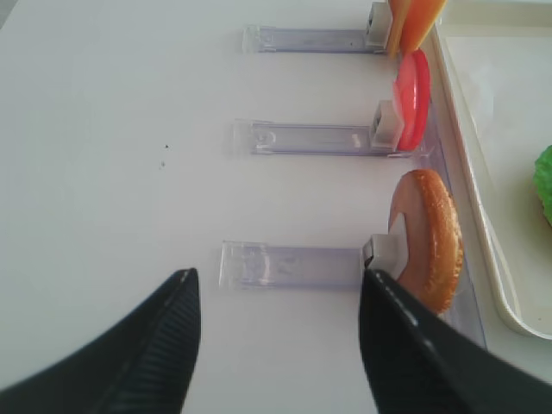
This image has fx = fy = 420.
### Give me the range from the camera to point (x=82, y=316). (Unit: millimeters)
288mm

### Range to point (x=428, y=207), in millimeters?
204mm

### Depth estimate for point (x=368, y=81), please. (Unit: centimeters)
37.3cm

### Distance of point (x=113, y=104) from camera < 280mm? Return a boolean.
False

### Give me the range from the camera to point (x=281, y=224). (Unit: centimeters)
30.8cm

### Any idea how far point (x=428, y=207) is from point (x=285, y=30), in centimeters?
26.8cm

